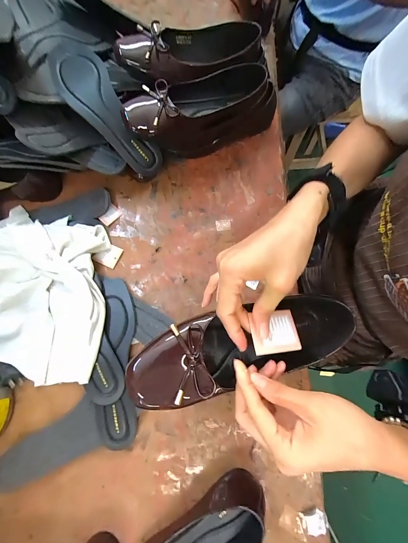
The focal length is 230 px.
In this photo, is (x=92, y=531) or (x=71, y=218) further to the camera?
(x=71, y=218)

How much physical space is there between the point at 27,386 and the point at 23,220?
0.969 ft

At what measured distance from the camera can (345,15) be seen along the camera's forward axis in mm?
530

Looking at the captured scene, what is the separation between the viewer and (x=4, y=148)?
39.4 cm

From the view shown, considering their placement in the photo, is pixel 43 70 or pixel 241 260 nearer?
pixel 241 260

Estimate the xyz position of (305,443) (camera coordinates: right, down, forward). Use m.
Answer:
(0.079, 0.134, 0.182)

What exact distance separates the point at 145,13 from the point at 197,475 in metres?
1.065

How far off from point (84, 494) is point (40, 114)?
2.019 ft

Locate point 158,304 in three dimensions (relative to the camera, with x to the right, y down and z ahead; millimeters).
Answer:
(-79, 57, 404)

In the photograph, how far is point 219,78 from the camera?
41.0 cm

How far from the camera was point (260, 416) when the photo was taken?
19.6cm

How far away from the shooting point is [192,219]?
44.2cm

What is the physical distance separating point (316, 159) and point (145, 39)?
0.834m

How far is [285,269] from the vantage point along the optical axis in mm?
200

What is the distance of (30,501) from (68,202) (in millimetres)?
484

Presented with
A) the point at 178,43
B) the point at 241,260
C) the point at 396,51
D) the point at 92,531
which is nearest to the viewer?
the point at 241,260

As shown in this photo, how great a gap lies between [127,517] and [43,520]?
0.120 meters

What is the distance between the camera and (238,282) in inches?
7.85

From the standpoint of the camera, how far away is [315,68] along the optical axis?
0.618m

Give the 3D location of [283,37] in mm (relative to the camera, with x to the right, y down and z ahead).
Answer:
(215, -632, 630)

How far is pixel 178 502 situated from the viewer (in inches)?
12.94

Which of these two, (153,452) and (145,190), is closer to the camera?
(153,452)

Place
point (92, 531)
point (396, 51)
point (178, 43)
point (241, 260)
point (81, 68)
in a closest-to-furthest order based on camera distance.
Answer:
point (241, 260)
point (396, 51)
point (92, 531)
point (81, 68)
point (178, 43)
